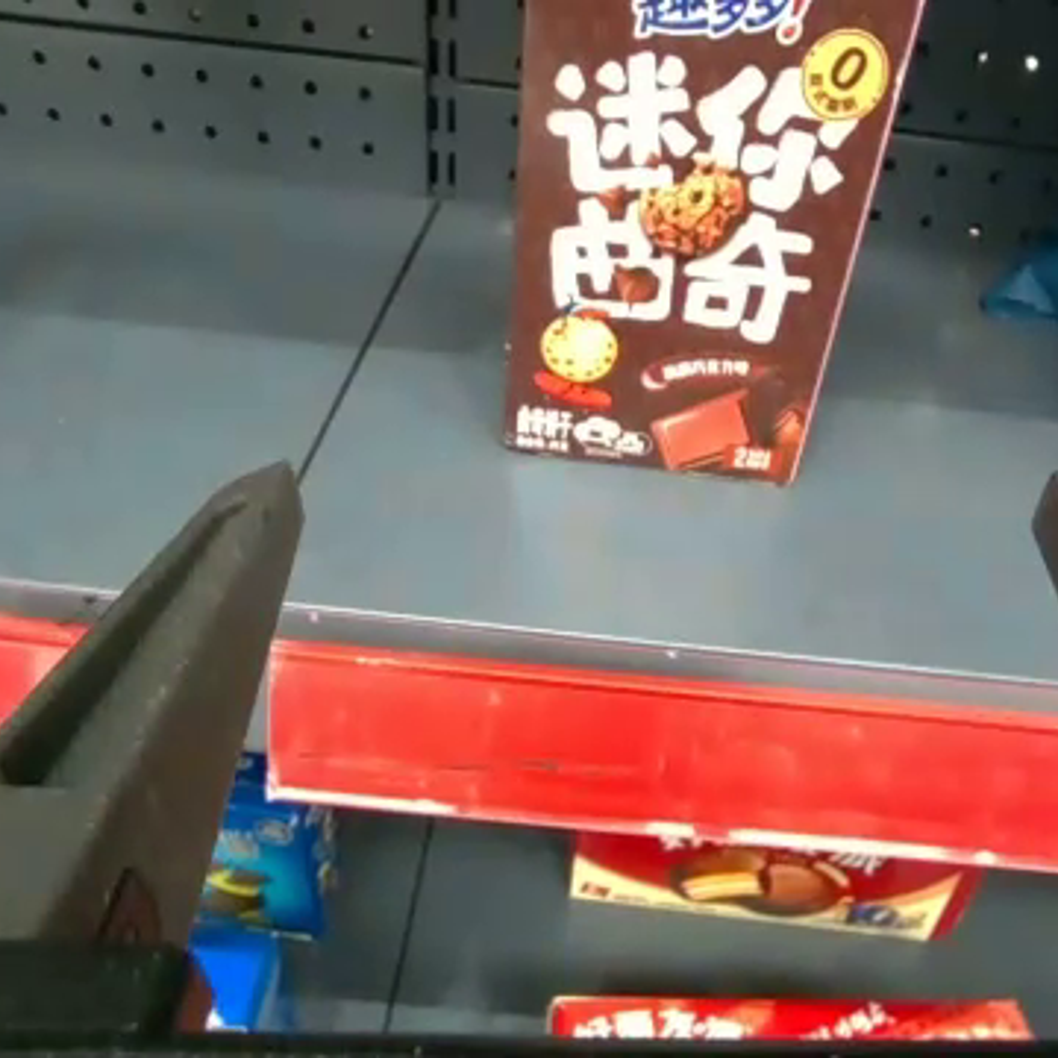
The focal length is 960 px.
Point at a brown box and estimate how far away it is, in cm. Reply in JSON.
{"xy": [706, 107], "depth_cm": 23.7}
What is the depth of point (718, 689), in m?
0.238
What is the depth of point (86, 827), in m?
0.071
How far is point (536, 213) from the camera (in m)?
0.253
